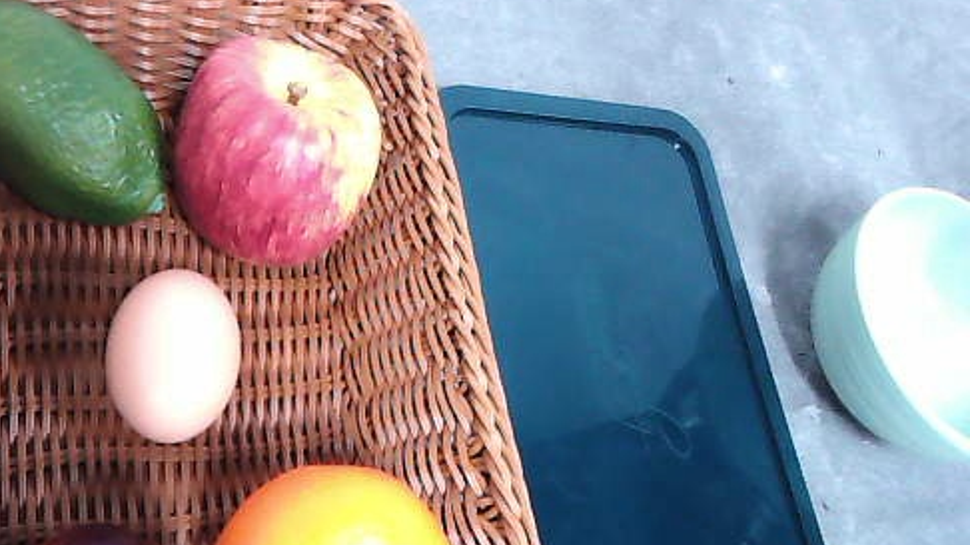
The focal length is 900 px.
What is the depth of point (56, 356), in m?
0.312
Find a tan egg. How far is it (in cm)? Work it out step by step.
Pixel: (174, 350)
Endpoints: (173, 270), (173, 442)
Size in pixels = 442 - 270 = 172 px
Actual size: about 5.7 cm
Depth = focal length * actual size / size in pixels = 900 * 5.7 / 172 = 29.8 cm
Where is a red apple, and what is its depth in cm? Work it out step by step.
Pixel: (276, 156)
Endpoints: (240, 257), (309, 50)
Size in pixels = sqrt((309 - 240)^2 + (257 - 50)^2) = 218 px
Actual size: about 7.5 cm
Depth = focal length * actual size / size in pixels = 900 * 7.5 / 218 = 31.0 cm
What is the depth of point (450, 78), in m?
0.435
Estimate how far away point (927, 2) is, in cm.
61.1
